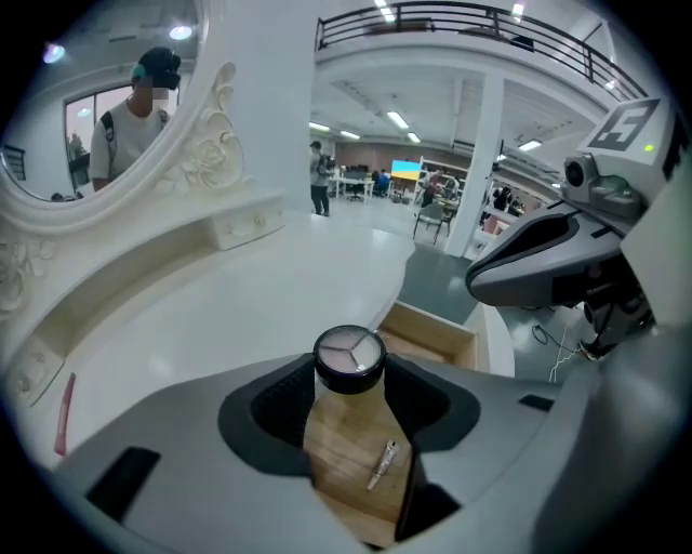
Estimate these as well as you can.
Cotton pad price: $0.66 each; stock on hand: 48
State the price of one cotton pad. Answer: $0.66
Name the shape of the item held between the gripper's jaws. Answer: Round, like a disc
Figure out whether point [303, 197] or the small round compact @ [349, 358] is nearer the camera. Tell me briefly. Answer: The small round compact @ [349, 358].
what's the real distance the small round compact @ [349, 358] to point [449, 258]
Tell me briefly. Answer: approx 2.397 metres
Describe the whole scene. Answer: A gripper holds a small round compact with a divided top above an open drawer of a white vanity table with an ornate mirror. A person wearing a headset is reflected in the mirror, and another robotic gripper is on the right. Behind is a large, bright workspace with people, chairs, a screen and an upper level with a railing.
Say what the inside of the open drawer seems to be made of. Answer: It seems to be made of light-coloured wood.
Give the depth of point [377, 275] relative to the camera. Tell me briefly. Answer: 0.247 metres.
